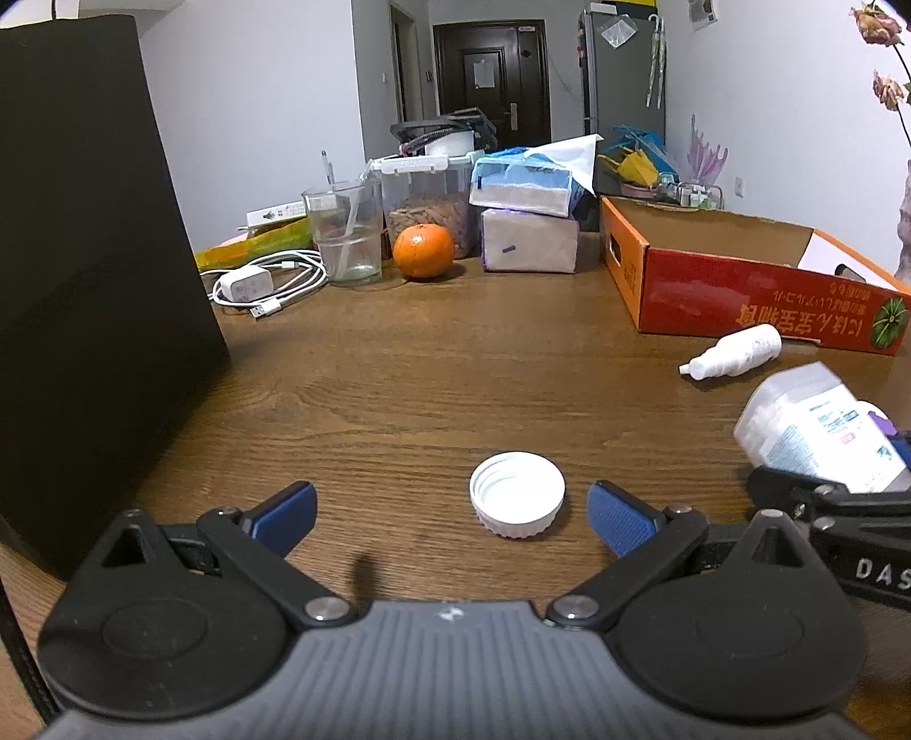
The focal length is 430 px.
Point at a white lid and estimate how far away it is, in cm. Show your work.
Pixel: (517, 492)
Endpoints: (470, 495), (563, 495)
Size in the image = 563 - 470 = 93 px
Actual size ≈ 4.1 cm
Distance from the camera = focal length * actual size / size in the image = 430 * 4.1 / 93 = 19.0 cm
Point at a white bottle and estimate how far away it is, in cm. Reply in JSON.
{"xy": [745, 350], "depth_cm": 24.5}
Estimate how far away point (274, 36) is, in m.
1.910
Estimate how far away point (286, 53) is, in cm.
198.6
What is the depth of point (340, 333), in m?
0.356
